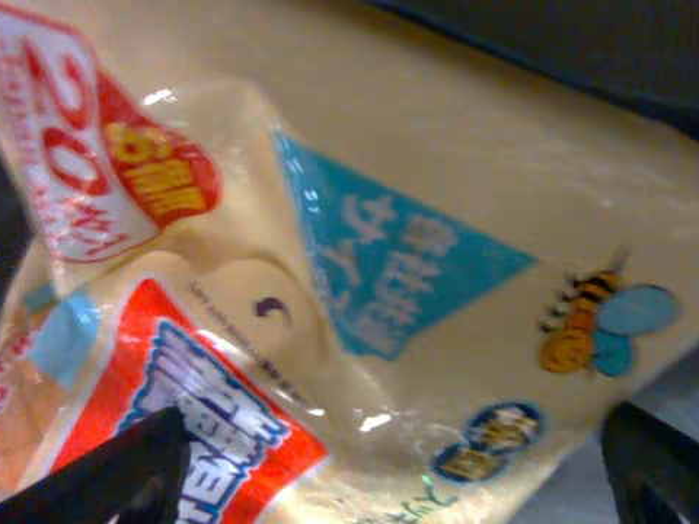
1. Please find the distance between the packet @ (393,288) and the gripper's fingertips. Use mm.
~33 mm
